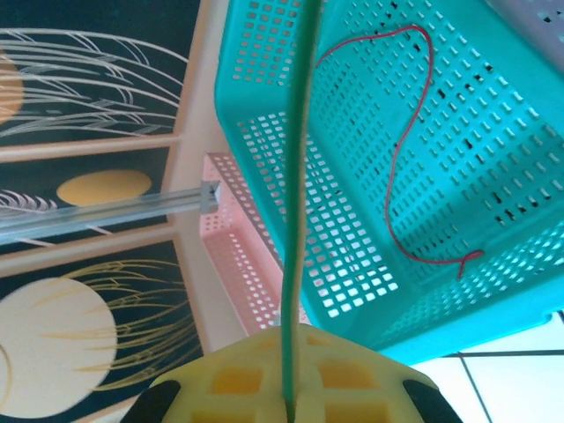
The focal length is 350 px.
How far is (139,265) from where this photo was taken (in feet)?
2.617

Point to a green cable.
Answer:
(300, 176)

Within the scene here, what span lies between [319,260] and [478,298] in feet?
0.568

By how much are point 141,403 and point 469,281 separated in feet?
0.800

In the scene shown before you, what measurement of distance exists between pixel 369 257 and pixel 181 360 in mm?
579

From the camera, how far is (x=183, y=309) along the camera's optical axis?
79.8cm

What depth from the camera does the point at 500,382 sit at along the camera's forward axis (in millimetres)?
286

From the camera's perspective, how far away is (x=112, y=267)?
2.542 ft

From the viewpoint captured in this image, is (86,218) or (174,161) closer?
(174,161)

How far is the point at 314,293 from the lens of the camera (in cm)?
33.1

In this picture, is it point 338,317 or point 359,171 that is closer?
point 338,317

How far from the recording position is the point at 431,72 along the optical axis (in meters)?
0.279

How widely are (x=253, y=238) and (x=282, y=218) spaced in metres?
0.314

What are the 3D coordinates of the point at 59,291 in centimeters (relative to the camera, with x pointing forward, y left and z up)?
(72.0, 46.4, -15.9)

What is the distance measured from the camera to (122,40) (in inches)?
15.94

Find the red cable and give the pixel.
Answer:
(392, 176)

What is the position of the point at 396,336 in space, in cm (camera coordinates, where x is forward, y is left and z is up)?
(25.2, -8.3, -8.8)

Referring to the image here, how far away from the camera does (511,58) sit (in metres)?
0.226

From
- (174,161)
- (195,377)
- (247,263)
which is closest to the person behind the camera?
(195,377)
